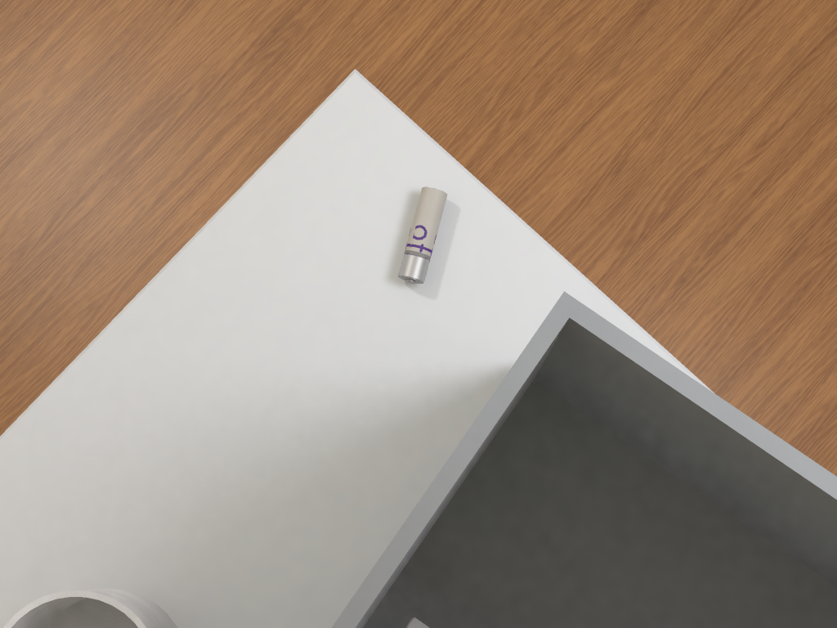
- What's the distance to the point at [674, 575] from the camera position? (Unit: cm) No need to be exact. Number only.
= 88
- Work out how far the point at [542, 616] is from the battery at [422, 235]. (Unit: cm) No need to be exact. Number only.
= 21
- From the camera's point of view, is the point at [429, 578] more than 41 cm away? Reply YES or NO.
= YES
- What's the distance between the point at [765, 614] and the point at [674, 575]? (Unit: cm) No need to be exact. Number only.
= 5
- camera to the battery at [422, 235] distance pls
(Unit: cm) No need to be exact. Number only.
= 90
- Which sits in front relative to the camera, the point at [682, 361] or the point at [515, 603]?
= point at [515, 603]
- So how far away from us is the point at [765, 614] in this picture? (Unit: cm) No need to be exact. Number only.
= 88
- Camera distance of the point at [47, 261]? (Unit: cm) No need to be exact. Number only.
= 155
